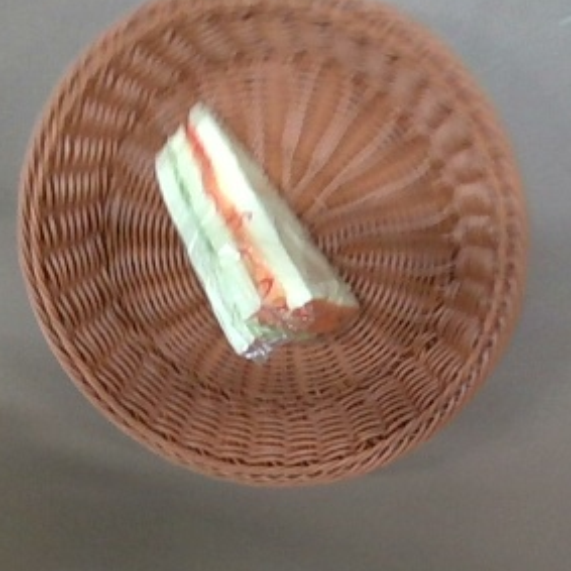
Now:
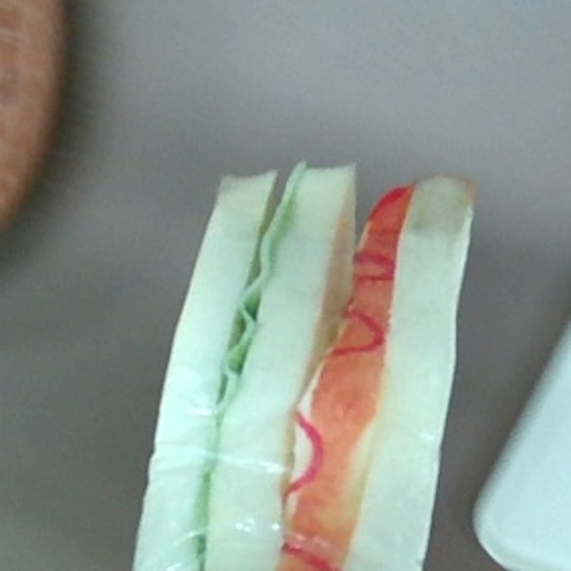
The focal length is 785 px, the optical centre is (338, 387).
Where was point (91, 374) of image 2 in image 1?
[522, 467]
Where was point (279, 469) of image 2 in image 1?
out of view
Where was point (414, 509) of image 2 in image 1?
out of view
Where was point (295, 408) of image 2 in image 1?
out of view
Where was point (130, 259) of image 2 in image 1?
[548, 372]
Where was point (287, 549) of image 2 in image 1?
out of view
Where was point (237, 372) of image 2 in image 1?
out of view
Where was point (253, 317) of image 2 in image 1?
out of view
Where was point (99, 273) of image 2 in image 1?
[525, 389]
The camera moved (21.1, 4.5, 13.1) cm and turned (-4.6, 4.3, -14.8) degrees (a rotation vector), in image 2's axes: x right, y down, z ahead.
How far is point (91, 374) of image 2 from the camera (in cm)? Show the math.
Match in image 1: (522, 467)
Lens distortion: small
Without the rotation = (522, 467) rotated by (4.6, -4.3, 14.8) degrees = (443, 440)
Parallax in x = 443 − 91 = 352 px
Pixels from centre = 443 − 338 = 105 px
Depth = (focal length × move right − pixels from centre × move ahead) / parallax = (785 × 21.1 − 105 × 13.1) / 352 = (16563.5 − 1375.5) / 352 = 15188 / 352 = 43.1 cm
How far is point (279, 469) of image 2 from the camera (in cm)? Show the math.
Match in image 1: out of view, so can't triangulate
Depth by eye ≈ 12.2 cm
